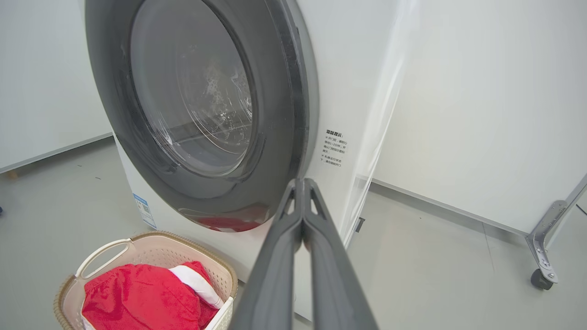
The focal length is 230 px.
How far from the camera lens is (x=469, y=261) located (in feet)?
2.359

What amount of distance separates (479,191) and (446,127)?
256mm

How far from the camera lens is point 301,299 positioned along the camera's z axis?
471 millimetres

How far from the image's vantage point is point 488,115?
63.9 cm

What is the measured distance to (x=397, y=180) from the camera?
2.863ft

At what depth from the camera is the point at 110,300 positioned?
39.7 cm

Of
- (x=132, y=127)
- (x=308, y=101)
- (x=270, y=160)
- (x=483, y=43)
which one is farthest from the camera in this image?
(x=483, y=43)

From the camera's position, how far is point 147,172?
1.494ft

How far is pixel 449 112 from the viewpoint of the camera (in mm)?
684

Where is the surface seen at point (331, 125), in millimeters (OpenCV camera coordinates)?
(46, -66, 269)

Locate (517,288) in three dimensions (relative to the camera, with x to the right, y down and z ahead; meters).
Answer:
(0.674, 0.324, 0.645)

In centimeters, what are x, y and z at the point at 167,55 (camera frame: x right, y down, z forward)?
(-22.5, -22.4, 39.7)

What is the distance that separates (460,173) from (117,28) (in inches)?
38.09

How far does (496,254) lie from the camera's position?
29.80 inches

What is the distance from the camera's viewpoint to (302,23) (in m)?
0.227

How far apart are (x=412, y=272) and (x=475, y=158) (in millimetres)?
414

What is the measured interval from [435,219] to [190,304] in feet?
2.923

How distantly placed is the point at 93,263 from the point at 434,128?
94.9cm

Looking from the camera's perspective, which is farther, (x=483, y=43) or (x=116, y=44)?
(x=483, y=43)

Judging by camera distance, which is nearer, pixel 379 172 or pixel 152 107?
pixel 152 107

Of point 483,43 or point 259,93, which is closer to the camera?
point 259,93

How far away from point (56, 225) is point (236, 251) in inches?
24.40

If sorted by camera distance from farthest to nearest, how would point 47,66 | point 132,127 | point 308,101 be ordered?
point 47,66 → point 132,127 → point 308,101
